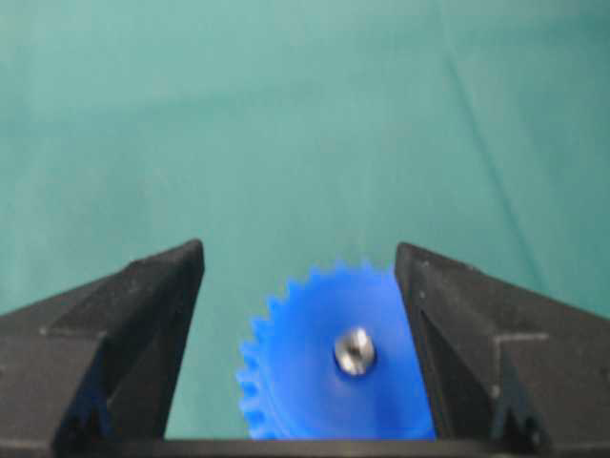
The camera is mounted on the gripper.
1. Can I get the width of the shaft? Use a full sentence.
The width across the shaft works out to 0.5 inches.
